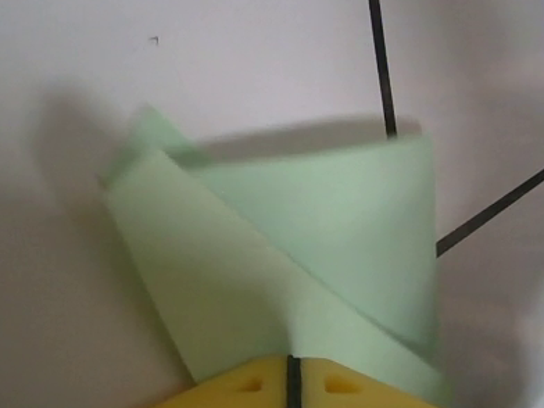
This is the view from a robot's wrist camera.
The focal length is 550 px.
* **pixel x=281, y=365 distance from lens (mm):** 87
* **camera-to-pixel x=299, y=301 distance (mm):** 102
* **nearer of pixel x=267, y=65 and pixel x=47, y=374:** pixel x=47, y=374
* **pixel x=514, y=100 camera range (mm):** 164
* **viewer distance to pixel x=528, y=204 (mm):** 175
